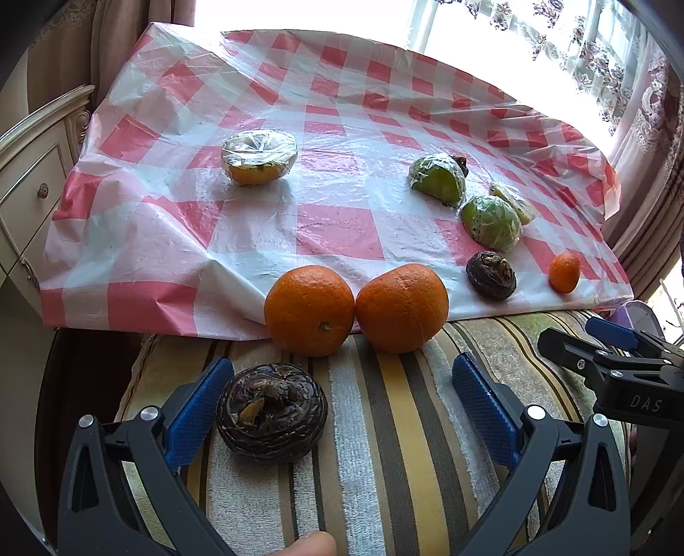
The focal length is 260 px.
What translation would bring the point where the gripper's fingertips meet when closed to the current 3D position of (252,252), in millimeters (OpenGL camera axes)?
(-55, 54, -22)

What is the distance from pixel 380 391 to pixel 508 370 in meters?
0.067

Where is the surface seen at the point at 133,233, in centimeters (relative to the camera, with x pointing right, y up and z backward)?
(-11.5, 2.8, -10.8)

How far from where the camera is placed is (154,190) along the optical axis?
16.9 cm

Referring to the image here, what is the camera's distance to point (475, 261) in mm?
166

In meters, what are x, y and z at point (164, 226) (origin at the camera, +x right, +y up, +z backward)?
(-0.098, 0.032, -0.117)

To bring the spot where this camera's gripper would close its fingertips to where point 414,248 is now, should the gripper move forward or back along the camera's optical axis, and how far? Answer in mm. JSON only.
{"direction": "forward", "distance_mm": 54}

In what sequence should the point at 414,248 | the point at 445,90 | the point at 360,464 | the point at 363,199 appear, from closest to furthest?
the point at 360,464
the point at 414,248
the point at 363,199
the point at 445,90

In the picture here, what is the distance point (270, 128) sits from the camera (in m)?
0.296

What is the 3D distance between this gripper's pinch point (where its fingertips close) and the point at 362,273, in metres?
0.051

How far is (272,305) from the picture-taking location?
0.355ft

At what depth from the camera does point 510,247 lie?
0.666 ft

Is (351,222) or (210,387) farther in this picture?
(351,222)

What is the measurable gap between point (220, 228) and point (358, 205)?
10.7 centimetres

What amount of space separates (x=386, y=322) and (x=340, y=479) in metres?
0.064

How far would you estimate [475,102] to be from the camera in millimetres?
518

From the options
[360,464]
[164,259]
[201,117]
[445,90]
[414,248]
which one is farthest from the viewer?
[445,90]

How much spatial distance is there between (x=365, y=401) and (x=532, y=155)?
2.369 ft

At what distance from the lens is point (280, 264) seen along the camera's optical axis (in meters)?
0.150

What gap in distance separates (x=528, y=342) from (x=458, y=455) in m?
0.092

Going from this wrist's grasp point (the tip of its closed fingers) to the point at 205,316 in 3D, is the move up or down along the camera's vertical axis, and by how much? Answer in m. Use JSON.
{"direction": "up", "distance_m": 0.020}

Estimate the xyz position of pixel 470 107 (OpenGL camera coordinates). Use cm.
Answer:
(33.2, 46.3, -51.6)

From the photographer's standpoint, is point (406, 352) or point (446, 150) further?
point (446, 150)

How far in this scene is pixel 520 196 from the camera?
24.3 cm

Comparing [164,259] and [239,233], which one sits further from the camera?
[239,233]

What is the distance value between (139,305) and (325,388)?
92mm

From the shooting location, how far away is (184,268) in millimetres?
107
